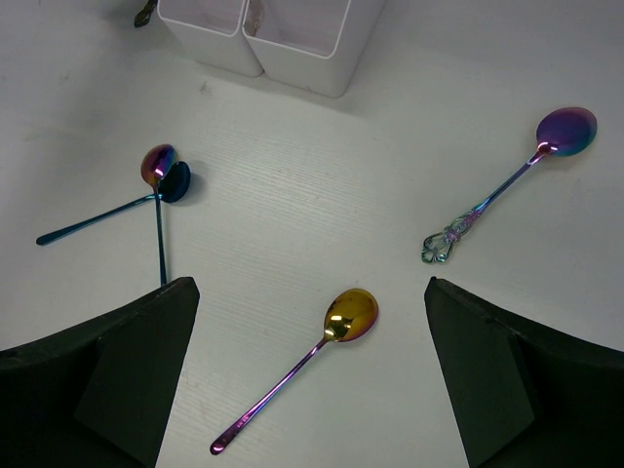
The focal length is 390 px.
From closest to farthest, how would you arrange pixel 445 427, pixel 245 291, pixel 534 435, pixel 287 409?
pixel 534 435, pixel 445 427, pixel 287 409, pixel 245 291

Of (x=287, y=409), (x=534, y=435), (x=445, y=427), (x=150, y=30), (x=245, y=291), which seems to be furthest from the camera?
(x=150, y=30)

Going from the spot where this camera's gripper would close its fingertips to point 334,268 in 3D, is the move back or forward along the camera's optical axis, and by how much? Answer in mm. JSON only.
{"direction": "forward", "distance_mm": 213}

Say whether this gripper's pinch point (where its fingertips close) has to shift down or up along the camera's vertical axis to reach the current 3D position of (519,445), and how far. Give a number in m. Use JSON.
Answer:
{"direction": "down", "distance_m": 0.025}

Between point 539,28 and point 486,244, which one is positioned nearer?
point 486,244

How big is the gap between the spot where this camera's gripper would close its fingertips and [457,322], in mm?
57

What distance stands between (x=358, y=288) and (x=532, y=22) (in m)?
0.31

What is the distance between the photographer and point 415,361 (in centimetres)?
33.3

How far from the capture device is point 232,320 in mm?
372

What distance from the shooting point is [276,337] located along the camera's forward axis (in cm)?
36.1

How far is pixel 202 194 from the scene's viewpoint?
405mm

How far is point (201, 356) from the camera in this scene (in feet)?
1.22

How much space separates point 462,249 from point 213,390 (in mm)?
266

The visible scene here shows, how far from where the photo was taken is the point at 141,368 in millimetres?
103

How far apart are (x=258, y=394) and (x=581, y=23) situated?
46.1 centimetres

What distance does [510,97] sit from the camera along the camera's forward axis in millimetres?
359

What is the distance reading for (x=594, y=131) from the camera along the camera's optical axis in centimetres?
33.1

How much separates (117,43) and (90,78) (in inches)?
2.15

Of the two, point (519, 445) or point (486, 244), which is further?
point (486, 244)

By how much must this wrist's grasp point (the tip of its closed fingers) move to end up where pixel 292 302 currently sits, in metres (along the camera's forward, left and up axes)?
(0.215, 0.016, -0.046)

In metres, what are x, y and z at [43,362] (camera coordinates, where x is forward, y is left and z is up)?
(0.069, 0.048, -0.023)

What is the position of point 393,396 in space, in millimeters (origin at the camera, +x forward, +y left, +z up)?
(331, -73, -142)

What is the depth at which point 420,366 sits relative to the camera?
33.1cm

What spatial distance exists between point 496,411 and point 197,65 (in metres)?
0.45

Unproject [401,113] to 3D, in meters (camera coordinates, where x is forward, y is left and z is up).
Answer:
(0.378, -0.091, 0.117)

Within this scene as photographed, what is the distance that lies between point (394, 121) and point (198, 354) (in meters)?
0.30

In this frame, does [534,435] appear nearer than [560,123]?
Yes
